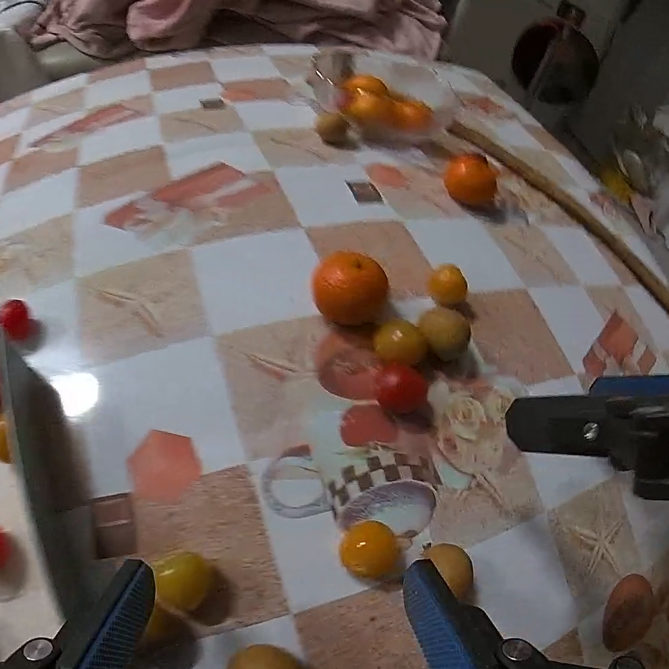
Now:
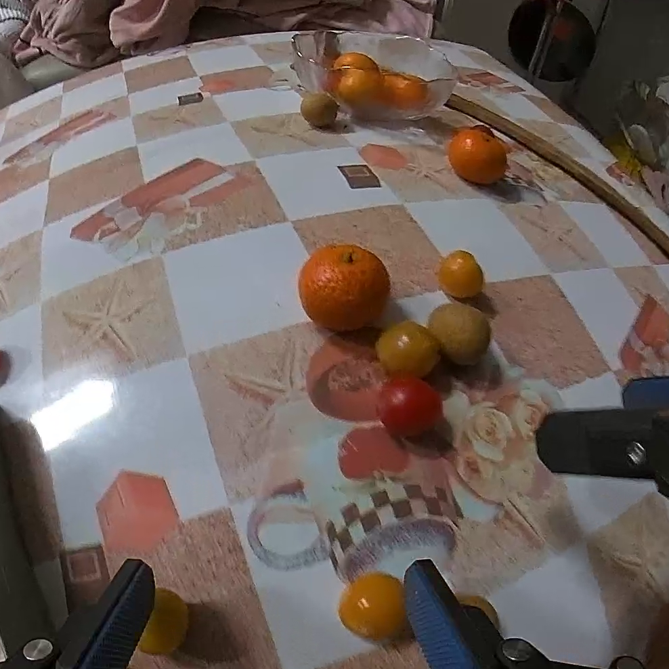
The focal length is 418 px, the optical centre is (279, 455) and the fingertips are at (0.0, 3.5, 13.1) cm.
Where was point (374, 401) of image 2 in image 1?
[371, 384]
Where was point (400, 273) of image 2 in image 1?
[396, 280]
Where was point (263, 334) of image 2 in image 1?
[279, 322]
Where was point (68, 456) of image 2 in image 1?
[100, 416]
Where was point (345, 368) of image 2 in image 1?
[347, 355]
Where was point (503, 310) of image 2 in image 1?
[482, 316]
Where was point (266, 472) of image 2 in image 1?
[279, 437]
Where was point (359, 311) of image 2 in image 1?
[362, 309]
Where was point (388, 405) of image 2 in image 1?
[383, 388]
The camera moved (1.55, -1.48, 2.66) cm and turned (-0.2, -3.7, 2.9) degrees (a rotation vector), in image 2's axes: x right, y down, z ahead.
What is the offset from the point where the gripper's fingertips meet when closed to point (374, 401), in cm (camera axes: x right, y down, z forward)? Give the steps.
Same point in image 1: (371, 384)
Lens distortion: small
Without the rotation = (371, 384) rotated by (0.2, 3.7, -2.9) degrees = (396, 376)
Shift in y = 376 - 401 = -25 px
Pixels from centre = 376 - 455 = -79 px
Depth = (focal length · move down - pixels from centre · move ahead) / shift = (418 · (-1.48) - (-79) · 2.66) / (-25) = (-618.64 - (-210.14)) / (-25) = -408.5 / (-25) = 16.3 cm
Right of the camera = (x - centre x) · depth / focal length = (374 - 279) · 16.3 / 418 = 3.7 cm
Down from the camera = (y - centre y) · depth / focal length = (401 - 455) · 16.3 / 418 = -2.1 cm
Offset = (right, down, depth) - fingertips = (3.7, -2.1, 16.3) - (0.0, 3.5, 13.1) = (3.7, -5.6, 3.2) cm
Between the fingers? no
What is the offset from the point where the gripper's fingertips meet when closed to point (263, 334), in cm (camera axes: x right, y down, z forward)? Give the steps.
Same point in image 1: (279, 322)
Lens distortion: small
Without the rotation = (279, 322) rotated by (0.2, 3.7, -2.9) degrees = (299, 320)
Shift in x = 299 - 263 = 36 px
Pixels from centre = 299 - 279 = 20 px
Depth = (focal length · move right - pixels from centre · move ahead) / shift = (418 · 1.55 - 20 · 2.66) / 36 = (647.9 - 53.2) / 36 = 594.7 / 36 = 16.5 cm
Right of the camera = (x - centre x) · depth / focal length = (263 - 279) · 16.5 / 418 = -0.6 cm
Down from the camera = (y - centre y) · depth / focal length = (334 - 455) · 16.5 / 418 = -4.8 cm
Offset = (right, down, depth) - fingertips = (-0.6, -4.8, 16.5) - (0.0, 3.5, 13.1) = (-0.6, -8.3, 3.4) cm
Between the fingers? no
